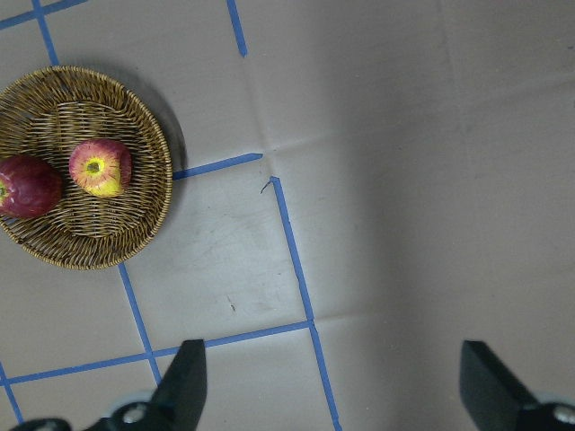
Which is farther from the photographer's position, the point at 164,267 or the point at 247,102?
the point at 164,267

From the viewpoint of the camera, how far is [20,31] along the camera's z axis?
1.733ft

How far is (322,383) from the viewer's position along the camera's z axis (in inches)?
23.06

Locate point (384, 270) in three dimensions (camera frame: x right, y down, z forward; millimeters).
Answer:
(123, 74, 549)

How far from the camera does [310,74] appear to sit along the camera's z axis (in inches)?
20.14

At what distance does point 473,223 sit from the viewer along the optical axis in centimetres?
52.9

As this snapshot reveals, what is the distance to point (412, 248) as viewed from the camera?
0.541m

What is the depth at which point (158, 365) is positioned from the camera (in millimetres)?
599

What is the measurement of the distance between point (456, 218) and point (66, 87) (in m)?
0.517

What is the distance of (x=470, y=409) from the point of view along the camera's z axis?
138 millimetres

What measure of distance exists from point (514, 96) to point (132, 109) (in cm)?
46.5

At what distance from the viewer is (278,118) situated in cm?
52.4

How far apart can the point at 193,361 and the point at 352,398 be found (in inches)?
20.26

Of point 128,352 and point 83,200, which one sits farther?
point 128,352

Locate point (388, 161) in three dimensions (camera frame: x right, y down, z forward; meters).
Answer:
(0.122, -0.067, 0.523)

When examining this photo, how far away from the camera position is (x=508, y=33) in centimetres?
48.7

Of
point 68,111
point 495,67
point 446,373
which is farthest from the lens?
point 446,373

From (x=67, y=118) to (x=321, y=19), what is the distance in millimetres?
345

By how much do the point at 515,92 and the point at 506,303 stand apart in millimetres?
268

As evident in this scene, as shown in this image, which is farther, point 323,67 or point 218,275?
point 218,275

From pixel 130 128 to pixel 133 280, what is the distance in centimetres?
20.7

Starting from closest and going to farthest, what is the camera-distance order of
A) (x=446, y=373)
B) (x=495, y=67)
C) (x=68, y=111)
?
(x=495, y=67) < (x=68, y=111) < (x=446, y=373)

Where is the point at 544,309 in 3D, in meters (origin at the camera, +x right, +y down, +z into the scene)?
(0.332, 0.124, 0.543)
